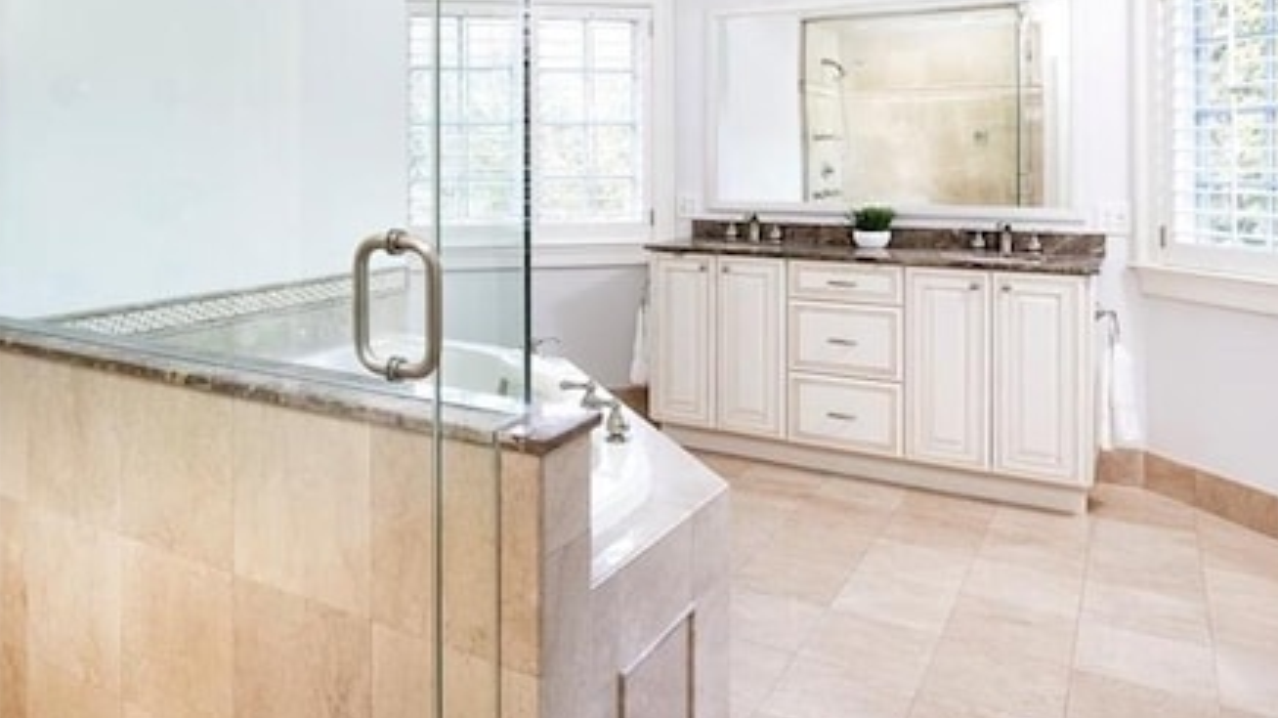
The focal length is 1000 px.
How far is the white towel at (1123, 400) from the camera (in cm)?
346.7
